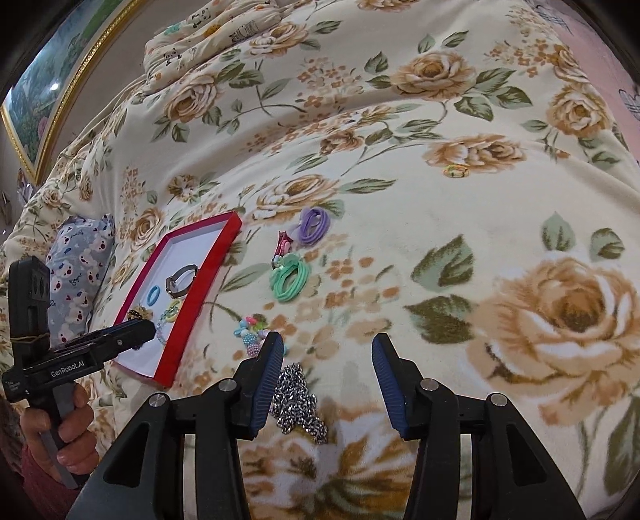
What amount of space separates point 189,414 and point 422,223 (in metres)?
0.236

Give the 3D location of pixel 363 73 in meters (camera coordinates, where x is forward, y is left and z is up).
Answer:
(0.398, -0.082, 0.435)

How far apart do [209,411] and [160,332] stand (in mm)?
309

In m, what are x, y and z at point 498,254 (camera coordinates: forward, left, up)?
(0.169, -0.145, 0.017)

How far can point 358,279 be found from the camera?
21.8 centimetres

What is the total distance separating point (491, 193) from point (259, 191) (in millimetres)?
365

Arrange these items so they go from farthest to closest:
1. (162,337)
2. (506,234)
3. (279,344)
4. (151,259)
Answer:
(151,259) → (162,337) → (506,234) → (279,344)

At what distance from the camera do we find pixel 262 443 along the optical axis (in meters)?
0.147

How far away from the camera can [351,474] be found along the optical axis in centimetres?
11.2

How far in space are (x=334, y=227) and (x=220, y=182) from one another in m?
0.415

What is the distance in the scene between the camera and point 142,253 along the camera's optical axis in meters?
0.557

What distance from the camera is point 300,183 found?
0.369 metres

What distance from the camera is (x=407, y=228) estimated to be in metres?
0.230

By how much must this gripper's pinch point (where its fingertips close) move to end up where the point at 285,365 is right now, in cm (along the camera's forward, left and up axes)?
(6.1, 3.3, -3.8)

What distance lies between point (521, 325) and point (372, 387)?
0.112m

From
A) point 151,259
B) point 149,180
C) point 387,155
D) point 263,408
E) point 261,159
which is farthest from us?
point 149,180

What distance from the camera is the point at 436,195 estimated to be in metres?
0.241

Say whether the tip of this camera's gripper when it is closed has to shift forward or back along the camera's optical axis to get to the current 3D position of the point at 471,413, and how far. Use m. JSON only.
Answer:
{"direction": "back", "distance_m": 0.066}

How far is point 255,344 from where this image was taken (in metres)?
0.213

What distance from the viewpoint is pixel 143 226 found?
0.596 m

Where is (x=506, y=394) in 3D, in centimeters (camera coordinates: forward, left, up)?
(10.5, -10.9, -7.2)

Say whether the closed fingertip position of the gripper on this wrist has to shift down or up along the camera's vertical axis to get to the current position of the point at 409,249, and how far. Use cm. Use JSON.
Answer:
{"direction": "up", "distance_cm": 6.0}

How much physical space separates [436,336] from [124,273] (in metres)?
0.794

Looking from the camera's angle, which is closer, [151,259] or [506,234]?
[506,234]

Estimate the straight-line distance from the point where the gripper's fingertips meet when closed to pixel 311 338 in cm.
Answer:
7.2

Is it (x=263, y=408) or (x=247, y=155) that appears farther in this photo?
(x=247, y=155)

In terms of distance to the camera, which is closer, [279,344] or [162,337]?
[279,344]
